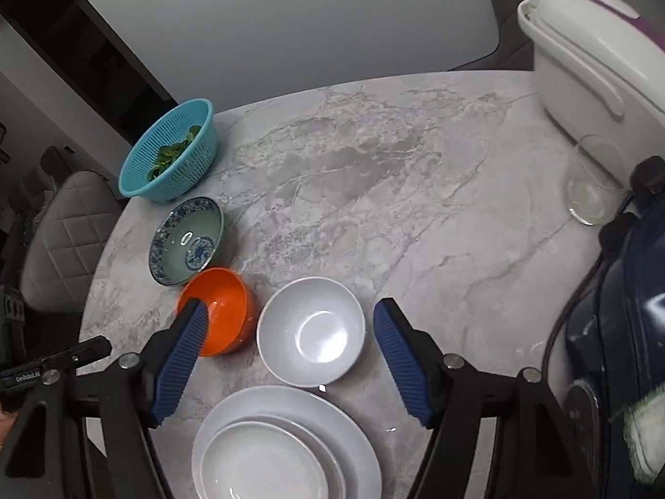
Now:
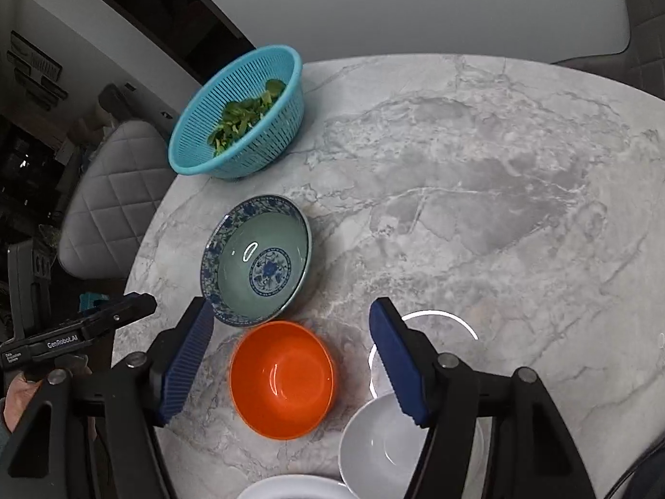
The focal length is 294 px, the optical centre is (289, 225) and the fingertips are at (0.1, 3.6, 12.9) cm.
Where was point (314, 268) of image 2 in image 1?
[229, 243]
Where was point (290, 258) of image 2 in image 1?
[213, 241]
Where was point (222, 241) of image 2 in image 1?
[163, 237]
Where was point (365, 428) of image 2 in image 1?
[277, 320]
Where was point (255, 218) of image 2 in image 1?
[186, 218]
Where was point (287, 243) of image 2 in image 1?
[211, 232]
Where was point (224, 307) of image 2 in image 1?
[168, 279]
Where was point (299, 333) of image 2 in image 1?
[221, 277]
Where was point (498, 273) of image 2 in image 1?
[356, 213]
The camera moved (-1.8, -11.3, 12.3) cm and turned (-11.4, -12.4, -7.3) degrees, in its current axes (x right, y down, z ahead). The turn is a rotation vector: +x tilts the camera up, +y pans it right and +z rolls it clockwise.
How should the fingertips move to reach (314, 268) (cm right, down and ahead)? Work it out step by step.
In image 1: (229, 243)
Lens distortion: small
Without the rotation = (229, 243) rotated by (11.4, 12.4, 7.3) degrees = (295, 181)
Shift in y = 181 − 268 = -87 px
Pixels from centre = 181 − 225 = -44 px
Depth = (focal length × move down − pixels from centre × move ahead) / shift = (294 × (-11.3) − (-44) × 12.3) / (-87) = (-3322.2 − (-541.2)) / (-87) = -2781 / (-87) = 32.0 cm
Right of the camera = (x − centre x) × depth / focal length = (314 − 289) × 32.0 / 294 = 2.7 cm
Down from the camera = (y − centre y) × depth / focal length = (268 − 225) × 32.0 / 294 = 4.7 cm
From the fingertips = (right, down, depth) − fingertips = (2.7, 4.7, 32.0) − (0.1, 3.6, 12.9) = (2.6, 1.1, 19.1) cm
Between the fingers? no
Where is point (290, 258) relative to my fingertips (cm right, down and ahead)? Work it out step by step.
In image 1: (213, 241)
Lens distortion: small
Without the rotation = (213, 241) rotated by (11.4, 12.4, 7.3) degrees = (280, 177)
Shift in y = 177 − 258 = -81 px
Pixels from centre = 177 − 225 = -48 px
Depth = (focal length × move down − pixels from centre × move ahead) / shift = (294 × (-11.3) − (-48) × 12.3) / (-81) = (-3322.2 − (-590.4)) / (-81) = -2731.8 / (-81) = 33.7 cm
Right of the camera = (x − centre x) × depth / focal length = (290 − 289) × 33.7 / 294 = 0.1 cm
Down from the camera = (y − centre y) × depth / focal length = (258 − 225) × 33.7 / 294 = 3.8 cm
From the fingertips = (right, down, depth) − fingertips = (0.1, 3.8, 33.7) − (0.1, 3.6, 12.9) = (0.0, 0.2, 20.8) cm
Between the fingers? no
